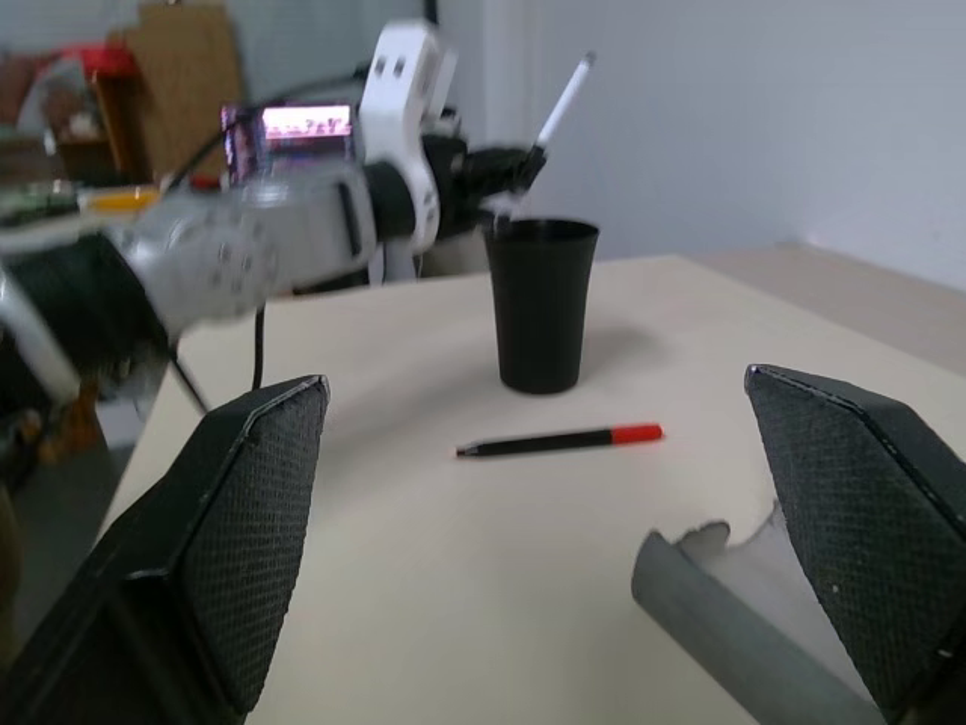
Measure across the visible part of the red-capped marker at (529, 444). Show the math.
Physical span ≈ 12.9 cm
Endpoints: (456, 452), (662, 431)
Apparent span = √((662 − 456)² + (452 − 431)²) = 207 px
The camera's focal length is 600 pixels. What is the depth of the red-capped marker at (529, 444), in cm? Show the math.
Distance = focal length × physical span ÷ apparent span = 600 × 12.9 ÷ 207 = 37.4 cm
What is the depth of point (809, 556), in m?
0.08
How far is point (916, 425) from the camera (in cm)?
7.0
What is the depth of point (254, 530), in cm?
7.0
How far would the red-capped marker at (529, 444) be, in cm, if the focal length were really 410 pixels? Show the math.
Distance = focal length × physical span ÷ apparent span = 410 × 12.9 ÷ 207 = 25.6 cm
